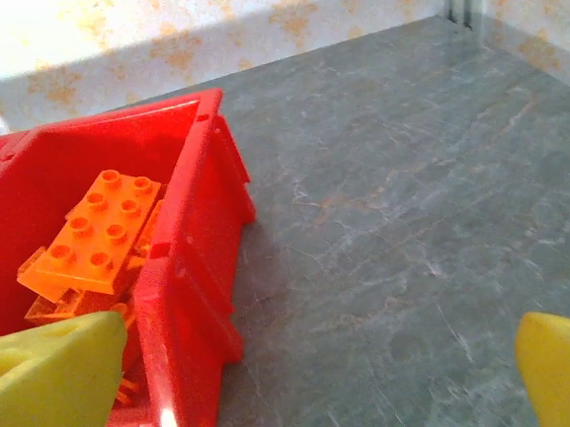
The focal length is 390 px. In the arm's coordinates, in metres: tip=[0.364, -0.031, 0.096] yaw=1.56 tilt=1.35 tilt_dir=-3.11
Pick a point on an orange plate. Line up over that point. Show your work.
Orange plate: pixel (100, 231)
Spot straight below the gripper: below the image
Gap right in the image ≈ -0.110 m
Gap up in the image ≈ 0.077 m
Image right, in the arm's axes = (cos(yaw), sin(yaw)) = (cos(1.56), sin(1.56)) = (0.011, 1.000)
Image up, in the arm's axes = (-sin(yaw), cos(yaw)) = (-1.000, 0.011)
Move = gap right × image right + gap up × image up = -0.110 × (0.011, 1.000) + 0.077 × (-1.000, 0.011) = (-0.078, -0.109) m
Target = tip + move = (0.364, -0.031) + (-0.078, -0.109) = (0.286, -0.140) m
Length of the move = √((-0.078)² + (-0.109)²) = 0.134 m
Lined up already (within 0.02 m)? 0.134 ≥ 0.02, so no
